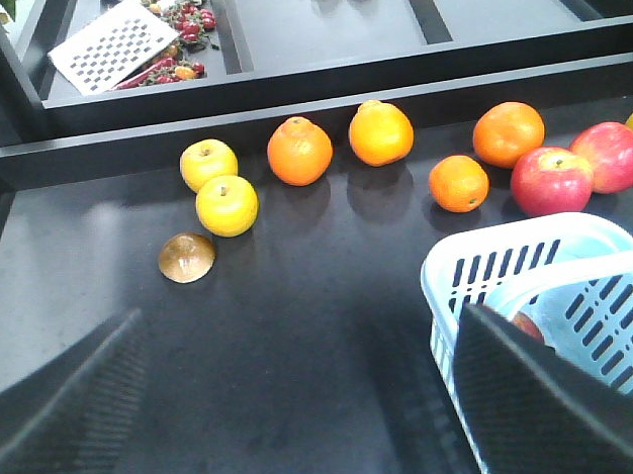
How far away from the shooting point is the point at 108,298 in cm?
61.9

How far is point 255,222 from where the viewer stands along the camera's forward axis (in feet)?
2.259

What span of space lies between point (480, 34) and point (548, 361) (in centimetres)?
100.4

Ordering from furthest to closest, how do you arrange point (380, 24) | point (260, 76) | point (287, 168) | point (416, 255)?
point (380, 24) > point (260, 76) > point (287, 168) > point (416, 255)

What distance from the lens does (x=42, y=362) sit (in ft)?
1.809

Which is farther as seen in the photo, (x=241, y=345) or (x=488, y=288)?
(x=241, y=345)

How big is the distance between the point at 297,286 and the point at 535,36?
59.2cm

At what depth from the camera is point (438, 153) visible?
76.5cm

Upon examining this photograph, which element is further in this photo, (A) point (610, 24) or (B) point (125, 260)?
(A) point (610, 24)

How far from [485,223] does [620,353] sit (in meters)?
0.230

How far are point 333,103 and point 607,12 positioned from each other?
24.61 inches

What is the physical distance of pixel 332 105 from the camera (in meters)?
0.739

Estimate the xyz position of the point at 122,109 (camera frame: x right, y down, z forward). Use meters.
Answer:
(-0.310, -0.204, 0.788)

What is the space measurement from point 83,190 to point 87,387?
0.733 metres

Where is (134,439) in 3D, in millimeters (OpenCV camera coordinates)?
(-171, 190, 477)

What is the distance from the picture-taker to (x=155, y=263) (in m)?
0.652

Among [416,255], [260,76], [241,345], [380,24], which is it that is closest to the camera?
[241,345]

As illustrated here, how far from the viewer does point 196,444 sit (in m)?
0.506

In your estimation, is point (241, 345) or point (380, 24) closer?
point (241, 345)

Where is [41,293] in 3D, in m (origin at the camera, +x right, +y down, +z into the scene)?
(-0.345, 0.071, 0.627)

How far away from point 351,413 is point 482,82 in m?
0.526

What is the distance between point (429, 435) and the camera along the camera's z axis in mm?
505

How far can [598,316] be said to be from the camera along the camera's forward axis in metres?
0.507
